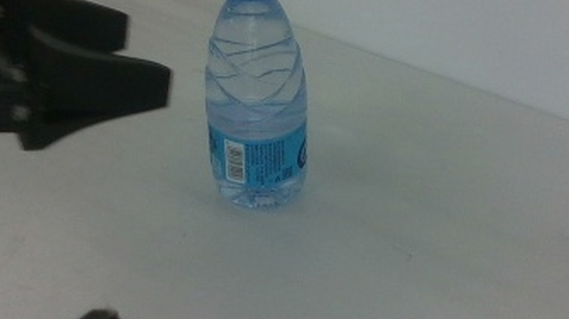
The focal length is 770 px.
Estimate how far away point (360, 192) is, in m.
0.549
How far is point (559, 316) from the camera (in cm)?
45.9
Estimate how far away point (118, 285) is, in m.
0.469
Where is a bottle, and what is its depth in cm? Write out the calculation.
Position in the image: (257, 90)
Edge pixels: (206, 81), (304, 81)
Size in pixels = 304 − 206 = 98 px
Actual size ≈ 6.1 cm
Depth = focal length × actual size ÷ size in pixels = 770 × 6.1 ÷ 98 = 47.9 cm
